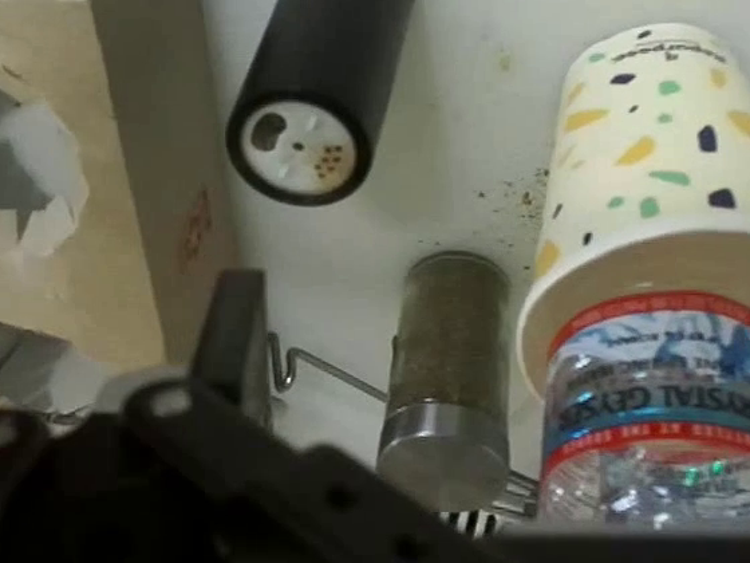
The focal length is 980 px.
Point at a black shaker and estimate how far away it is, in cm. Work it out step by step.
Pixel: (334, 54)
Endpoints: (262, 40), (393, 84)
Size in the image = √((393 - 262)² + (84 - 40)²) = 138 px
True size ≈ 3.6 cm
Distance from the camera = focal length × true size / size in the image = 980 × 3.6 / 138 = 25.6 cm
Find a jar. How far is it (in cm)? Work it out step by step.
Pixel: (449, 369)
Endpoints: (389, 381), (508, 381)
Size in the image = 508 - 389 = 119 px
True size ≈ 4.2 cm
Distance from the camera = focal length × true size / size in the image = 980 × 4.2 / 119 = 34.6 cm
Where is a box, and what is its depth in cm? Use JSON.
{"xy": [133, 160], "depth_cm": 28.5}
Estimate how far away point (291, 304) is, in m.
0.419
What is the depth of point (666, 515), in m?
0.194
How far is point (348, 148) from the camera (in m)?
0.244
